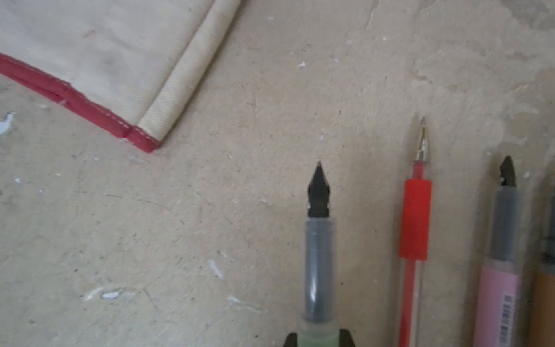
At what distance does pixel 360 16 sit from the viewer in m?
0.127

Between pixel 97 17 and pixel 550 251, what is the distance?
8.02 inches

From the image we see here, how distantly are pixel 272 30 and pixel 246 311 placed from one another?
11.6 centimetres

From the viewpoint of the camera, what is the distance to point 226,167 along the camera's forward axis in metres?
0.121

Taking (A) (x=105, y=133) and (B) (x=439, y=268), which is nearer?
(B) (x=439, y=268)

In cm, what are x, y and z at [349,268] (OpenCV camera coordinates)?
(3.0, 3.6, 10.5)

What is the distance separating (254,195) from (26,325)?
0.104 metres

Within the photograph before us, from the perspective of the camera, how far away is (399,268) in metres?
0.102

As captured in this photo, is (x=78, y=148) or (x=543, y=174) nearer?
(x=543, y=174)

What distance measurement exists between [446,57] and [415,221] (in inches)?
2.86

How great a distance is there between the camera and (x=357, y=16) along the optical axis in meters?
0.127

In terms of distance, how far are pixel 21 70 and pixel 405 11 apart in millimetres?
170

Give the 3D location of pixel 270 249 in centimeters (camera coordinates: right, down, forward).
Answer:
(-0.2, 3.0, 11.1)

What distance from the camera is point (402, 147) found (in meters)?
0.111

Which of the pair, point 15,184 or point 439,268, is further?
point 15,184

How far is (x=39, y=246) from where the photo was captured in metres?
0.126

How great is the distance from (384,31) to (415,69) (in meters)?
0.022

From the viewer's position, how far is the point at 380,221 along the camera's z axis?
0.107 m

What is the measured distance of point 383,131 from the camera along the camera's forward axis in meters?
0.114

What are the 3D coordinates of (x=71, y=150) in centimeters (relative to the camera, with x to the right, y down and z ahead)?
(-8.9, -0.9, 13.3)

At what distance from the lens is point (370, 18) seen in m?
0.126
